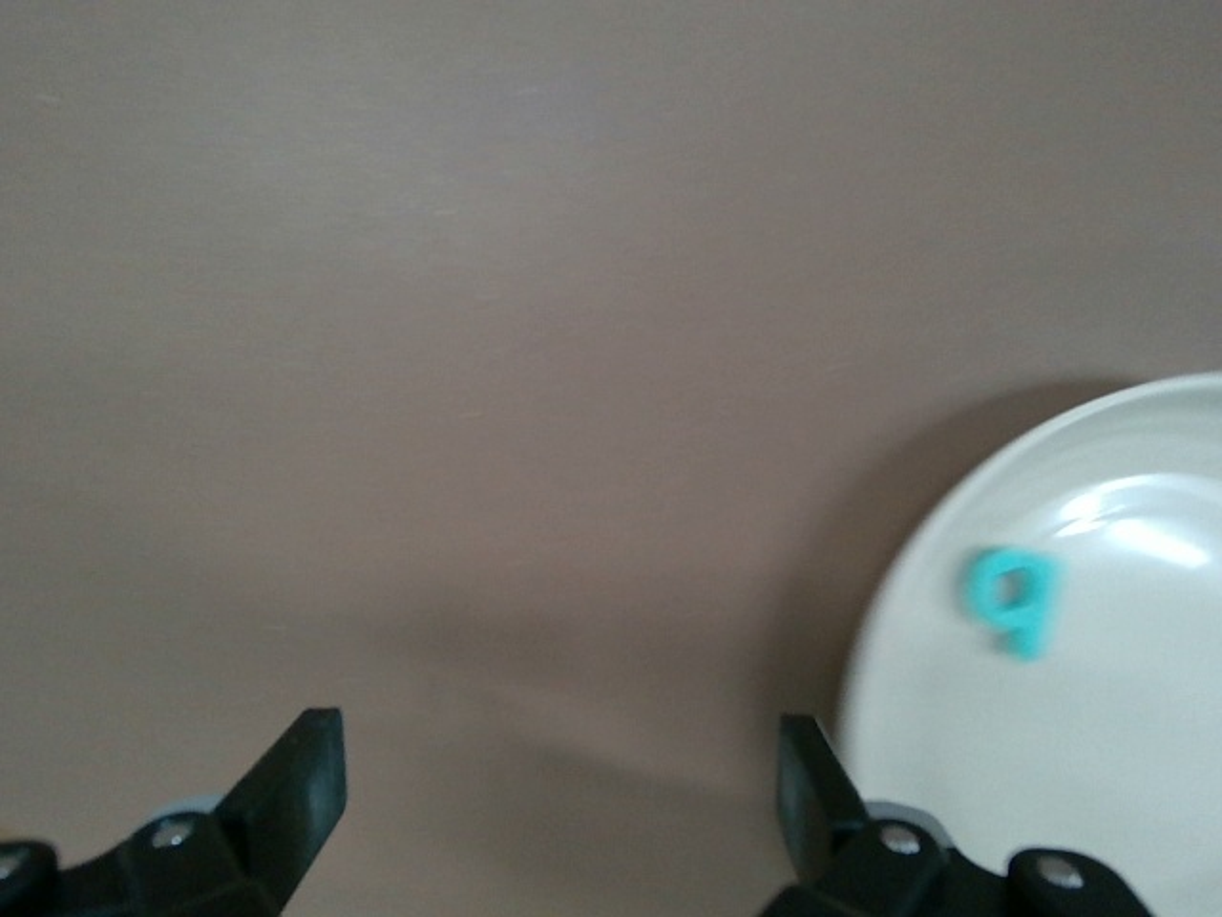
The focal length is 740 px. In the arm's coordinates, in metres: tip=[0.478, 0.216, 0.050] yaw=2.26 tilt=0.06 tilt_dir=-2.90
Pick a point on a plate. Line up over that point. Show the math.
Plate: at (1083, 746)
Spot straight below the gripper: (572, 649)
Offset right in the image: about 0.154 m
Offset up in the image: about -0.033 m
Image right, in the arm's axes = (cos(yaw), sin(yaw)) = (cos(2.26), sin(2.26)) = (-0.636, 0.772)
Image up, in the arm's axes = (-sin(yaw), cos(yaw)) = (-0.772, -0.636)
Move = offset right * image right + offset up * image up = 0.154 * (-0.636, 0.772) + (-0.033) * (-0.772, -0.636) = (-0.072, 0.140) m
Target = tip + move = (0.478, 0.216) + (-0.072, 0.140) = (0.406, 0.356) m
Length of the move = sqrt((-0.072)^2 + 0.140^2) = 0.157 m
Lined up before moving (within 0.02 m)? 0.157 >= 0.02, so no
